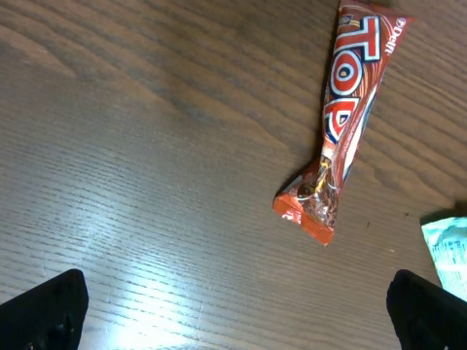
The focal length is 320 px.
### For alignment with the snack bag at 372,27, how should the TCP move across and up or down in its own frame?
9.2 cm right and 6.9 cm up

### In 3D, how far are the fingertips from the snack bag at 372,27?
20.3 cm

